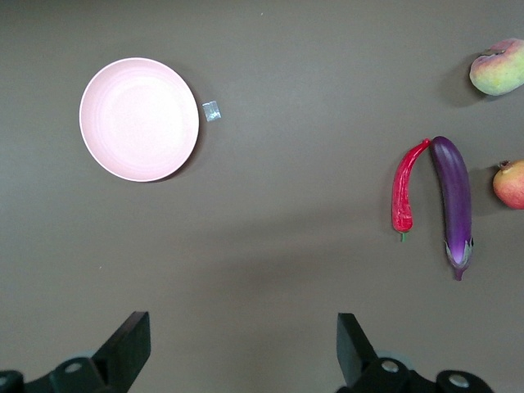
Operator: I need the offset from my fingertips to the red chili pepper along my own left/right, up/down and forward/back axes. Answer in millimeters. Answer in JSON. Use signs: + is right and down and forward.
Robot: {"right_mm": 238, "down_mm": -15, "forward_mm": 367}
